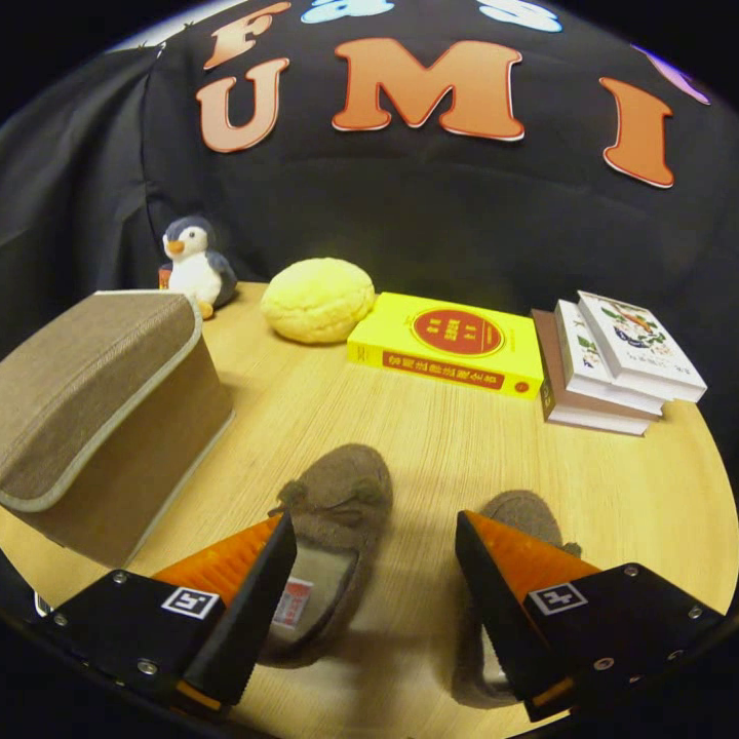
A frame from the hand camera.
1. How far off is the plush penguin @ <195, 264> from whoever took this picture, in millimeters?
521 millimeters or so.
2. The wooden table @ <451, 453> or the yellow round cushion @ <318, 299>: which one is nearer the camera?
The closer one is the wooden table.
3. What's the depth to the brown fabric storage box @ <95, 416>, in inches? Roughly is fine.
7 inches or so.
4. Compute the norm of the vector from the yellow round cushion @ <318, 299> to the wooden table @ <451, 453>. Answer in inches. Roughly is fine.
Approximately 12 inches.
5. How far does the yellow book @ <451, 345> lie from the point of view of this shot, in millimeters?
It's 453 millimeters away.
